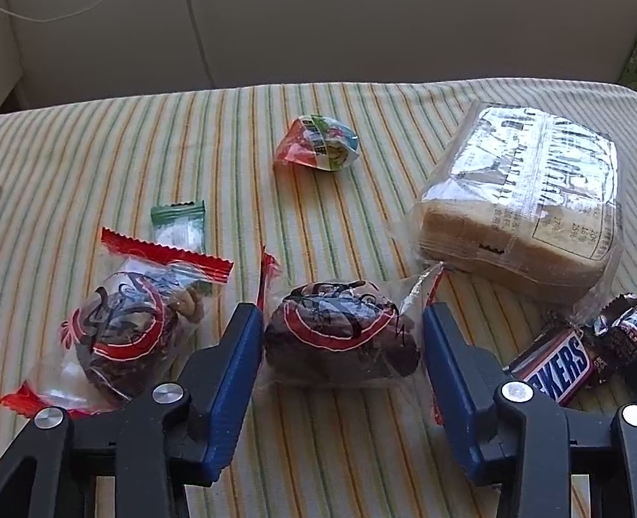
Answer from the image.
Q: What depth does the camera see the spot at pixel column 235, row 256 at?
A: About 17 centimeters
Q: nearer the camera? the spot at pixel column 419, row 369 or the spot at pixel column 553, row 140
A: The spot at pixel column 419, row 369
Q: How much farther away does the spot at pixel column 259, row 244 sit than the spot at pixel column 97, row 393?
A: About 7 centimeters
